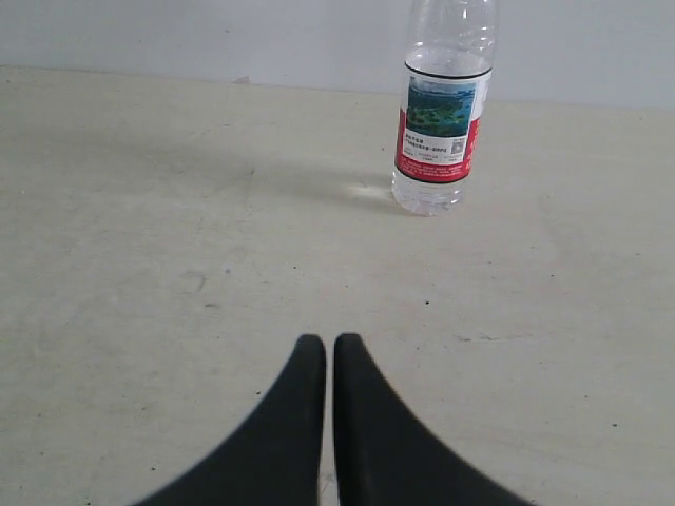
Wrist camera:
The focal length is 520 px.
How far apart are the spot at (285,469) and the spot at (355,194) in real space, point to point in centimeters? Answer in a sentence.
A straight line from the spot at (285,469) to the spot at (355,194) would be 41.0 cm long.
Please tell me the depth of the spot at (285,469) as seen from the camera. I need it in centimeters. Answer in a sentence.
The spot at (285,469) sits 6.6 cm from the camera.
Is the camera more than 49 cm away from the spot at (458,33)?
No.
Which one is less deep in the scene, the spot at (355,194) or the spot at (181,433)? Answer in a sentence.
In this photo, of the spot at (355,194) and the spot at (181,433), the one closer to the camera is the spot at (181,433).
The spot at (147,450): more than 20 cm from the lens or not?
Yes.
